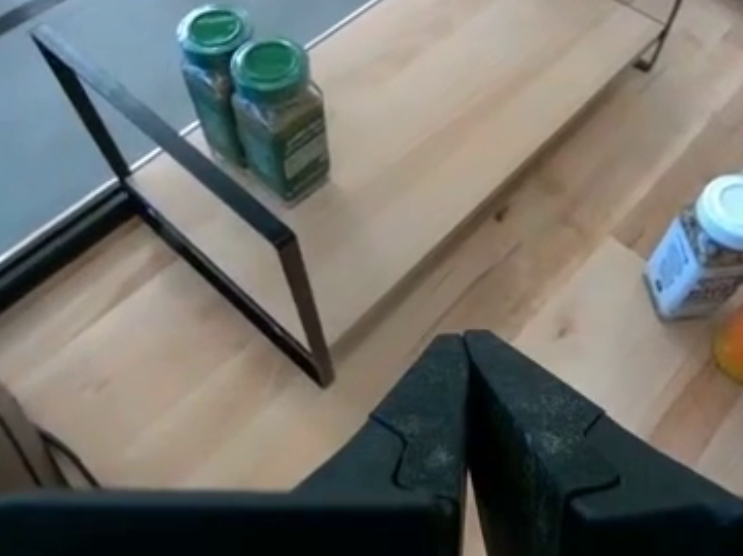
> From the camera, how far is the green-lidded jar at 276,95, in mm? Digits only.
369
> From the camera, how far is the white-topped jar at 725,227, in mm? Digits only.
371
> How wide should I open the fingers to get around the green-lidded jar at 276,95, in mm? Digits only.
50
